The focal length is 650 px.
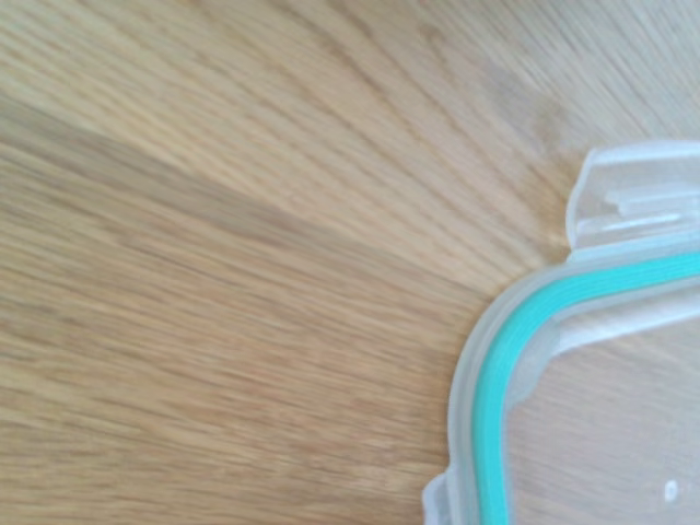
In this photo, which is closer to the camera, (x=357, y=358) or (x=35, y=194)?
(x=35, y=194)

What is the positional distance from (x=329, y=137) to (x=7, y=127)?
0.188 ft

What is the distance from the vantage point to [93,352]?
0.11 m

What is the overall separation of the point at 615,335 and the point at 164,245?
4.67 inches

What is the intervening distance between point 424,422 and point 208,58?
0.09 metres

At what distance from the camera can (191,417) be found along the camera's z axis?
0.12 metres

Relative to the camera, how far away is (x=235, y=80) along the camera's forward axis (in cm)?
12.4

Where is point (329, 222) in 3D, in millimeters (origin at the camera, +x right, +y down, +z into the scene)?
(-6, -9, 134)

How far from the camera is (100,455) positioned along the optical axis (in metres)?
0.11

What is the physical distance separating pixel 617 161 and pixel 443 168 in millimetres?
55

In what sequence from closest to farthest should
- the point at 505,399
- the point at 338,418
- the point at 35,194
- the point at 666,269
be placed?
the point at 35,194, the point at 338,418, the point at 505,399, the point at 666,269

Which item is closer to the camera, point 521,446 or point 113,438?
point 113,438

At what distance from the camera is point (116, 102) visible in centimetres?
11.4

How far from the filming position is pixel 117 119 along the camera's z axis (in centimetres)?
11.4

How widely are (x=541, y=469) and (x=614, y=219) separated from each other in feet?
0.22

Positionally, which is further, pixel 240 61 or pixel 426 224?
pixel 426 224

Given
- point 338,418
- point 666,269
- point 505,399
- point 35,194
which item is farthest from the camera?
point 666,269

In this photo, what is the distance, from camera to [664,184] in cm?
18.1

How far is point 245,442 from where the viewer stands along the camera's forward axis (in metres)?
0.13

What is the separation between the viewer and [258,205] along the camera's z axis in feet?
0.41

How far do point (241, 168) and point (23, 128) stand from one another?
0.04 meters

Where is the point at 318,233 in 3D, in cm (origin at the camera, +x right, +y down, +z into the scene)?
(-0.8, -0.7, 13.2)

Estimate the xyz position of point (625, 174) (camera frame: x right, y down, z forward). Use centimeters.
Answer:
(7.0, -2.4, 17.4)
